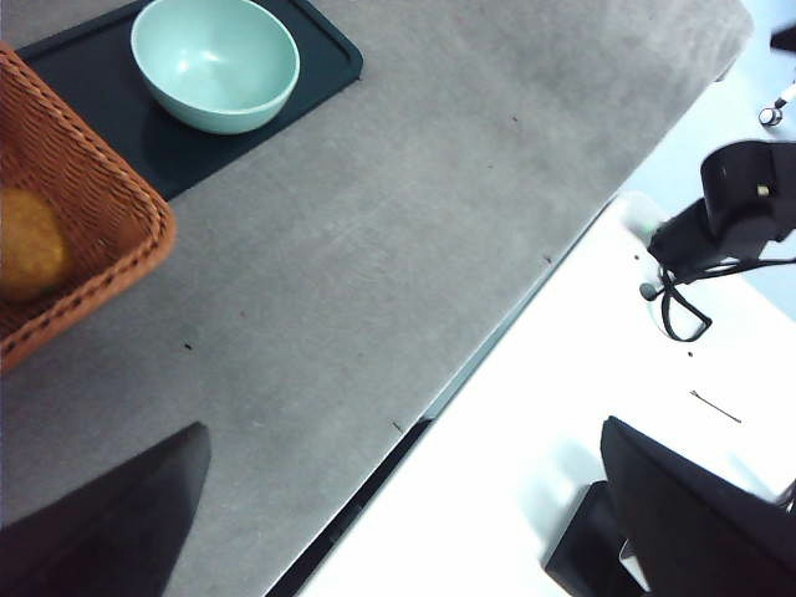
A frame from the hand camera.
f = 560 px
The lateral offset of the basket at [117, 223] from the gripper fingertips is 19.3 centimetres to the left.
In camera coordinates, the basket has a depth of 37.6 centimetres.
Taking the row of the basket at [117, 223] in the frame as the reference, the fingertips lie below it.
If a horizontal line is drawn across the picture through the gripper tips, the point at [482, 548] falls below it.
